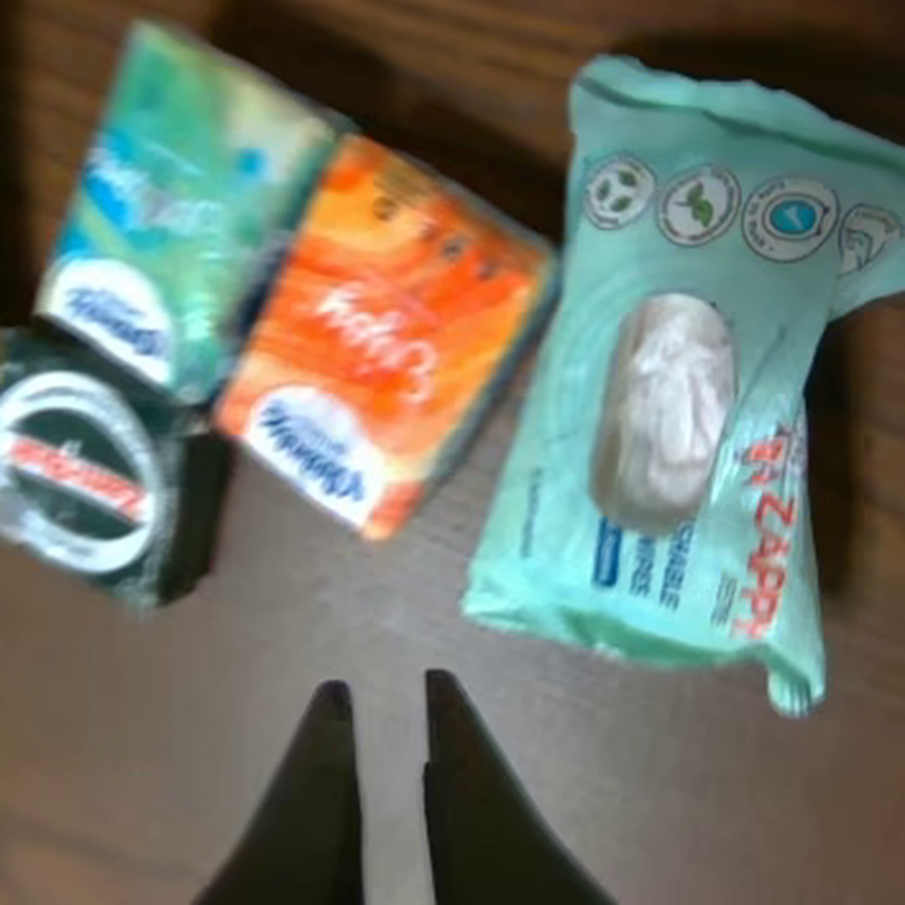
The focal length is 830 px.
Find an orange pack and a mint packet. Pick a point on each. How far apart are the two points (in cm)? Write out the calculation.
Orange pack: at (410, 295), depth: about 16.9 cm
Mint packet: at (758, 210), depth: about 13.4 cm
Difference in the image plane: about 5.5 cm
Depth difference = 16.9 - 13.4 = 3.5 cm
Straight-line distance = sqrt(difference in the image plane^2 + depth difference^2) = sqrt(5.5^2 + 3.5^2) = 6.5 cm
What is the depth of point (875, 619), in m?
0.177
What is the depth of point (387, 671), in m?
0.226
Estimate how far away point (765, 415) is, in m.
0.134
